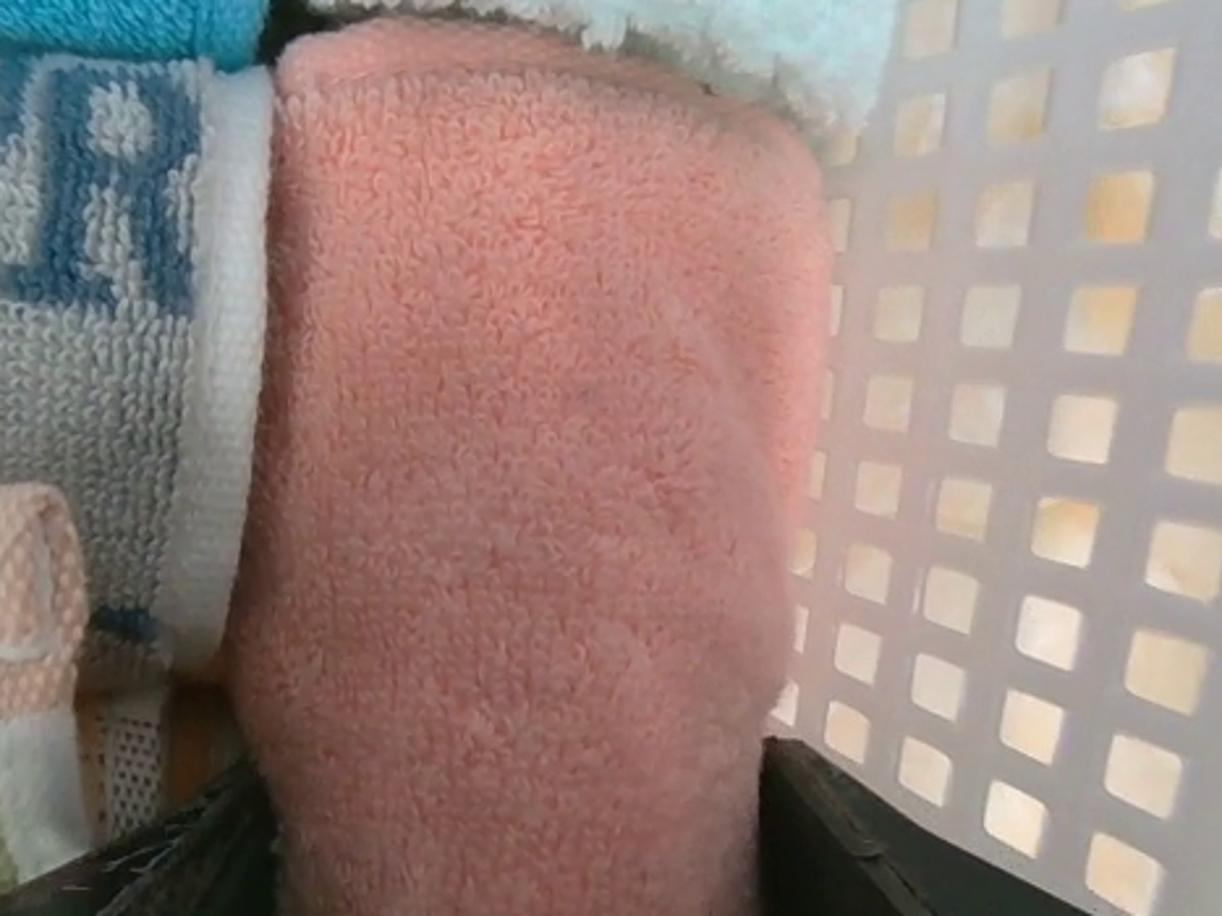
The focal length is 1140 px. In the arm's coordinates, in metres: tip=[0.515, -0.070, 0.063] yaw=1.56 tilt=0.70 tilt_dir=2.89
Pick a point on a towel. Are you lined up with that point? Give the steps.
Towel: at (511, 642)
Spot straight below the gripper: (541, 760)
Offset right in the image ≈ -0.009 m
Offset up in the image ≈ 0.025 m
Image right, in the arm's axes = (cos(yaw), sin(yaw)) = (cos(1.56), sin(1.56)) = (0.011, 1.000)
Image up, in the arm's axes = (-sin(yaw), cos(yaw)) = (-1.000, 0.011)
Move = offset right × image right + offset up × image up = -0.009 × (0.011, 1.000) + 0.025 × (-1.000, 0.011) = (-0.025, -0.009) m
Target = tip + move = (0.515, -0.070) + (-0.025, -0.009) = (0.490, -0.079) m
Length of the move = √((-0.025)² + (-0.009)²) = 0.027 m
Lined up (within 0.02 m)? 0.027 ≥ 0.02, so no
